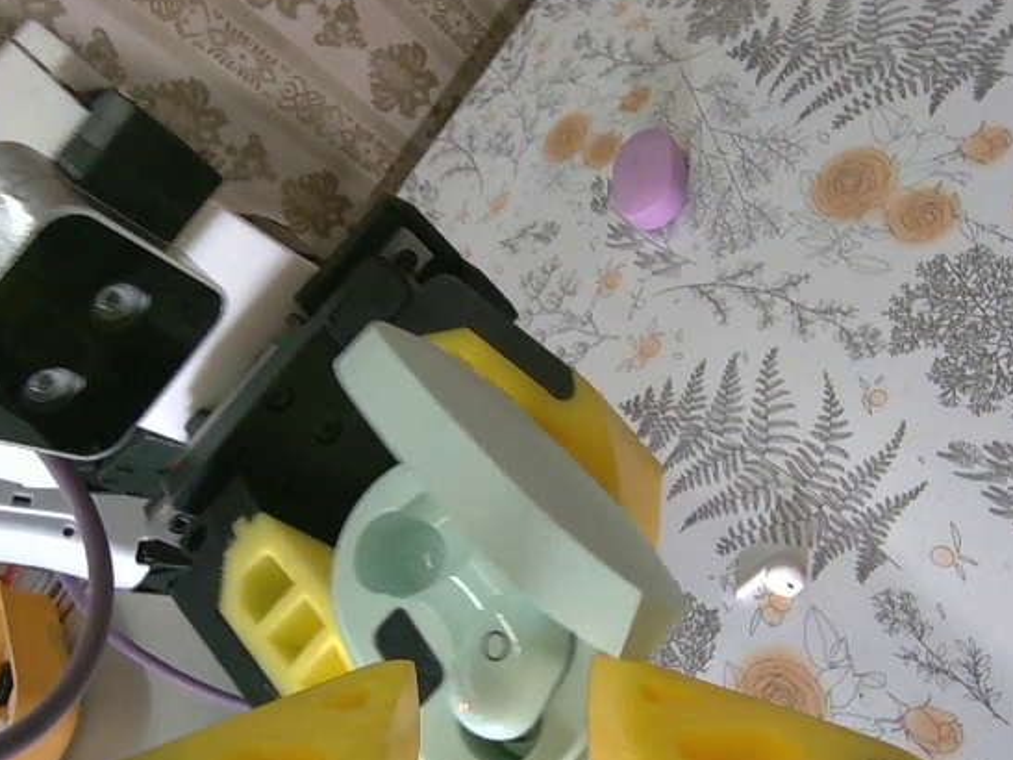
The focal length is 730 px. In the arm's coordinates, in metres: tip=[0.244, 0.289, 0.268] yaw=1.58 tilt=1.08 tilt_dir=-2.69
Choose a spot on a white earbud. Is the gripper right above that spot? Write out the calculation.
White earbud: pixel (767, 575)
Going straight down, the gripper lands at: (538, 696)
Gap right in the picture ≈ -0.042 m (measured parallel to the ground, though from here the point appears right of the landing spot)
Gap up in the picture ≈ 0.071 m
Picture right, in the arm's axes = (cos(yaw), sin(yaw)) = (cos(1.58), sin(1.58)) = (-0.009, 1.000)
Picture up, in the arm's axes = (-sin(yaw), cos(yaw)) = (-1.000, -0.009)
Move = gap right × picture right + gap up × picture up = -0.042 × (-0.009, 1.000) + 0.071 × (-1.000, -0.009) = (-0.071, -0.043) m
Target = tip + move = (0.244, 0.289) + (-0.071, -0.043) = (0.173, 0.246) m
Length of the move = √((-0.071)² + (-0.043)²) = 0.083 m
Lined up (within 0.02 m)? 0.083 ≥ 0.02, so no
